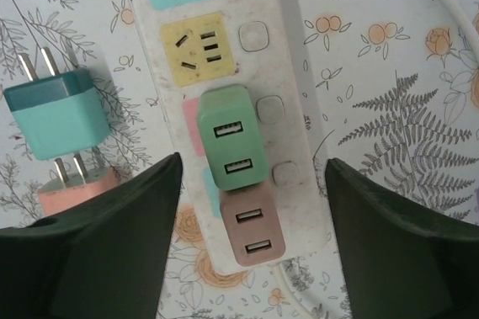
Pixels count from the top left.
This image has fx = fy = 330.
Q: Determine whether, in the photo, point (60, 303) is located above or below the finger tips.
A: Below
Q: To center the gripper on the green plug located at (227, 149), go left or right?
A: Left
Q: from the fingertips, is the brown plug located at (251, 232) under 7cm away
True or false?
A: True
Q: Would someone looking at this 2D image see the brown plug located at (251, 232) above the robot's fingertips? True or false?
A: False
